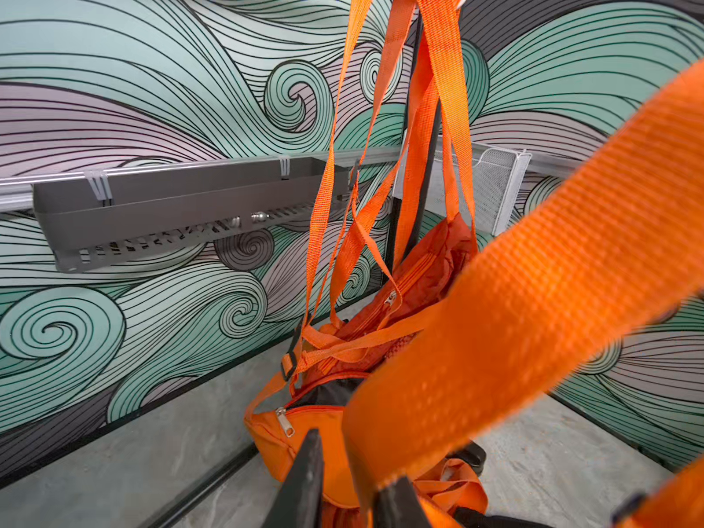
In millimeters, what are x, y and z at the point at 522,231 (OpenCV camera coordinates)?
(35, -6, 62)

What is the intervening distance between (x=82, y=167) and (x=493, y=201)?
0.671m

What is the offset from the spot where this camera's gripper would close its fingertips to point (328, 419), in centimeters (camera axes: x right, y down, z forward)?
(-2.6, 11.8, 24.8)

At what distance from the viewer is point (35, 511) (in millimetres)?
391

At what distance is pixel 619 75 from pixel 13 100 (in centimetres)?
84.0

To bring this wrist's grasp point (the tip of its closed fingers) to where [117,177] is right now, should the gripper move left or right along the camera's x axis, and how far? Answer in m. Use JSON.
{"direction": "left", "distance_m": 0.309}

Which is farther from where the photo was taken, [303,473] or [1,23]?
[1,23]

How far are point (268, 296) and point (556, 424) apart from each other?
63.9 cm

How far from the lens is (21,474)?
430 mm

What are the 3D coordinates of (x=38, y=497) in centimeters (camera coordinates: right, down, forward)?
(-45.0, 31.4, 40.4)

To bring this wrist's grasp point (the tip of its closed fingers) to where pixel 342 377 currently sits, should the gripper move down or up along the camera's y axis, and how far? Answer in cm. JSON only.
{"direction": "down", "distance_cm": 7.6}

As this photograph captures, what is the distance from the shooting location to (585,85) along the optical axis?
0.528m

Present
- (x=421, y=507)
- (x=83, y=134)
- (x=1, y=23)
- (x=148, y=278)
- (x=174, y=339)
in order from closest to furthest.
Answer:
(x=421, y=507)
(x=1, y=23)
(x=83, y=134)
(x=148, y=278)
(x=174, y=339)

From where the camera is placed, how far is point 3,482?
1.378ft

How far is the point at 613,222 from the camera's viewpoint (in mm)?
55

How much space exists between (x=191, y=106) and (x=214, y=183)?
11.0cm

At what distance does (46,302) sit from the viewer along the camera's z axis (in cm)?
41.0

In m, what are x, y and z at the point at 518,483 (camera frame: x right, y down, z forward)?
(0.267, 0.332, 0.478)

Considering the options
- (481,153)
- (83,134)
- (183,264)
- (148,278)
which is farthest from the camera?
(481,153)

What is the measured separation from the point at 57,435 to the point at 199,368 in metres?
0.228

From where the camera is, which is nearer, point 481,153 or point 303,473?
point 303,473

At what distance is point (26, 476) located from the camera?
1.392ft

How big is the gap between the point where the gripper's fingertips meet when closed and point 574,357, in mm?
69

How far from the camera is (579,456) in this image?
0.525m

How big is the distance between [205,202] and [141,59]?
21.7cm

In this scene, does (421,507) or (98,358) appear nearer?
(421,507)

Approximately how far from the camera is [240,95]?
0.495m
